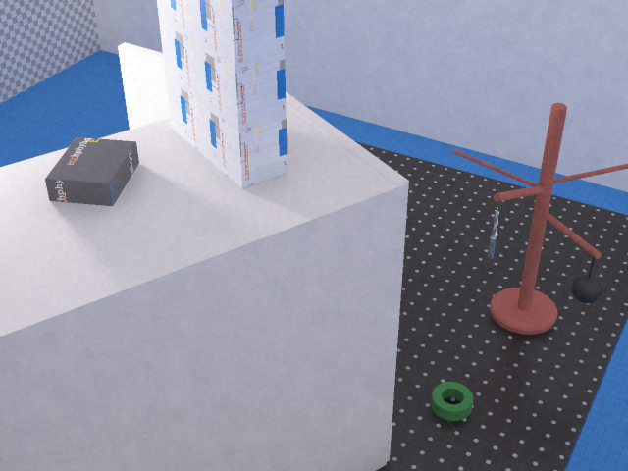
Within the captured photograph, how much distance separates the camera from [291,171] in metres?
0.955

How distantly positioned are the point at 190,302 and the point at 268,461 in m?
0.288

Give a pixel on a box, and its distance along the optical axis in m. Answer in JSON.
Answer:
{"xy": [92, 172], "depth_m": 0.902}

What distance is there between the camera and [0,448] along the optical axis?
31.66 inches

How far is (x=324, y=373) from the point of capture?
1016mm

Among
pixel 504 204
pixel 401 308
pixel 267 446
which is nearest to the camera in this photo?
pixel 267 446

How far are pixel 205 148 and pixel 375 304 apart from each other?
0.258 m

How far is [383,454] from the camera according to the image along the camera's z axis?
3.857 ft

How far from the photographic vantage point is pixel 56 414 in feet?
2.694

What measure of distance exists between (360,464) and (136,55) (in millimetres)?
625

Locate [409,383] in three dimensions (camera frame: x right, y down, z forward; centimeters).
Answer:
(14.2, 21.9, 131.6)

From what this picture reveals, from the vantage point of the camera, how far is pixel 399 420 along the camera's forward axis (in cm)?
125.7

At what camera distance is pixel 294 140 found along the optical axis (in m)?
1.008

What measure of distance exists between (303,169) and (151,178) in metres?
0.162

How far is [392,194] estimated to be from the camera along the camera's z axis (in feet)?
3.050

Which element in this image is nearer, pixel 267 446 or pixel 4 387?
pixel 4 387

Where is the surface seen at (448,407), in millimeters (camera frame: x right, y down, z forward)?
(190, 242, 1250)

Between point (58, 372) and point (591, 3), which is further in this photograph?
point (591, 3)
